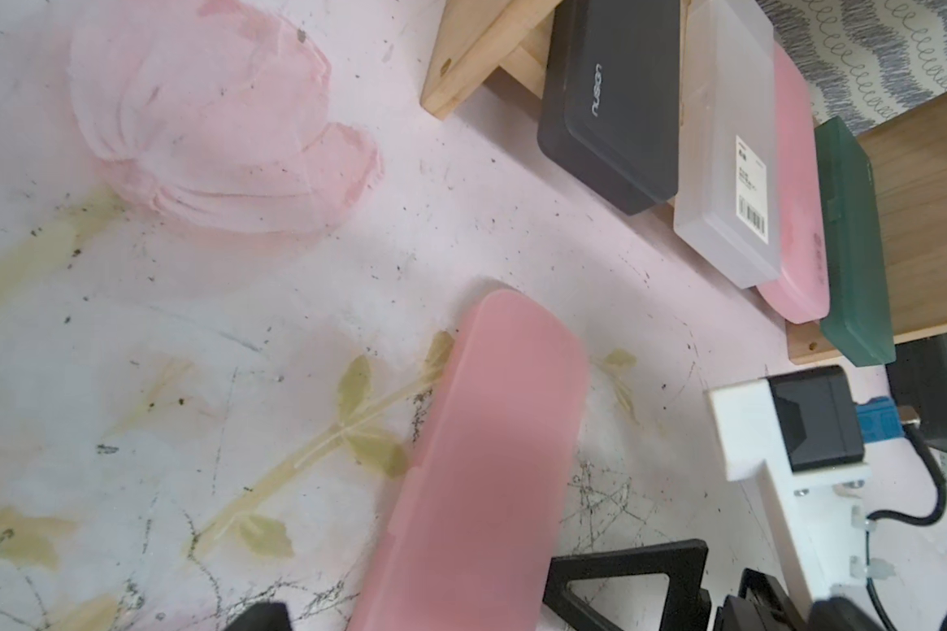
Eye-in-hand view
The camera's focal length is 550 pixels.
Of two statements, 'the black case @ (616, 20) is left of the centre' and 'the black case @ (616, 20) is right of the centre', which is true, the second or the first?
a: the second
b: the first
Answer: a
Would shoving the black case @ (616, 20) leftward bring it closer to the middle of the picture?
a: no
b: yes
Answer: b
